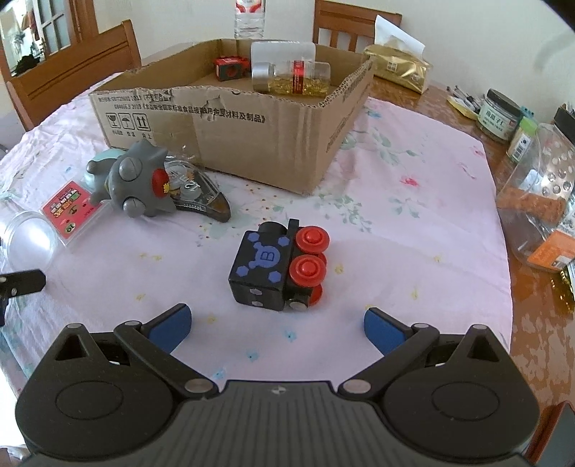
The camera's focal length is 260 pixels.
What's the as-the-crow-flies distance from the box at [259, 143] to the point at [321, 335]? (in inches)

Approximately 5.1 in

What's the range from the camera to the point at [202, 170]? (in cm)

Approximately 22.0 cm

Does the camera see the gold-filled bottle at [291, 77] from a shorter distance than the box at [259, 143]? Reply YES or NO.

NO

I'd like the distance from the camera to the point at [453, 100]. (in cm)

Approximately 37.2 cm

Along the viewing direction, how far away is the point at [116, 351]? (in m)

Approximately 0.076 m

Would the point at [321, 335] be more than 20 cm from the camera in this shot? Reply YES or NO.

NO

